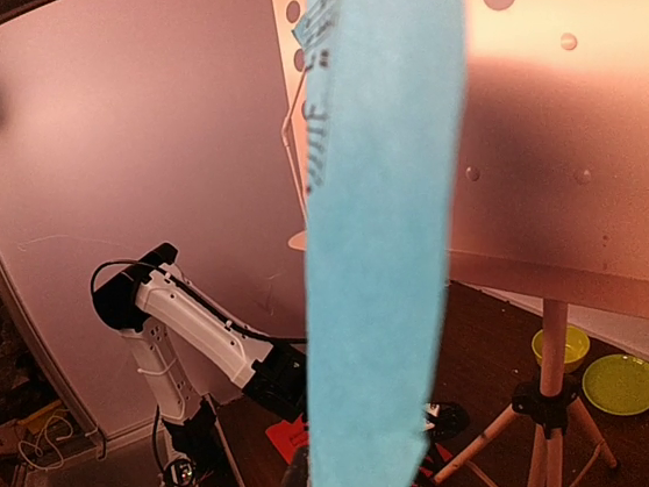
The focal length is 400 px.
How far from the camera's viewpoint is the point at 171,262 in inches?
18.98

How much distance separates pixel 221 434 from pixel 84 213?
20.39 inches

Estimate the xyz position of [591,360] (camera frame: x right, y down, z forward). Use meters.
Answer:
(0.512, 0.221, 0.613)

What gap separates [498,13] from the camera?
0.528 feet

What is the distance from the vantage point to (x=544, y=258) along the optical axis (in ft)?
0.602

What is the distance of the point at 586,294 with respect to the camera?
0.153 m

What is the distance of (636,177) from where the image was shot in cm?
13.6

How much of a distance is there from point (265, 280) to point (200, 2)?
2.018ft

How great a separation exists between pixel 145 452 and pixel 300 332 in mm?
457

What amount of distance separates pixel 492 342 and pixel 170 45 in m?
0.894

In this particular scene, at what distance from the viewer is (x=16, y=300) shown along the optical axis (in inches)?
24.09

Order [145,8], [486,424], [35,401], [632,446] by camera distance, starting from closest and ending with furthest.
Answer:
1. [632,446]
2. [486,424]
3. [145,8]
4. [35,401]

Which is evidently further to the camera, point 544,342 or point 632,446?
point 632,446

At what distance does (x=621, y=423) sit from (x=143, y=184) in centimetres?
95.4

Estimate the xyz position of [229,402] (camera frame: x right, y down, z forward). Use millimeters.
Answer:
(-217, 366, 840)

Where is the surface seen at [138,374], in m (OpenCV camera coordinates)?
(-0.405, 0.287, 0.766)

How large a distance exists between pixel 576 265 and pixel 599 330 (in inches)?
27.02

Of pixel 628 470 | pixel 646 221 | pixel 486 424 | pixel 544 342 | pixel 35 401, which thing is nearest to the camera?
pixel 646 221

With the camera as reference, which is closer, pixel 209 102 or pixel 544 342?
pixel 544 342

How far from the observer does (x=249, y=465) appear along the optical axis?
631mm

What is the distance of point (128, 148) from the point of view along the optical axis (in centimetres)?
67.8

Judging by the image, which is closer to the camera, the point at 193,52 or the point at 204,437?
the point at 204,437

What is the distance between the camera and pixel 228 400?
0.855 m
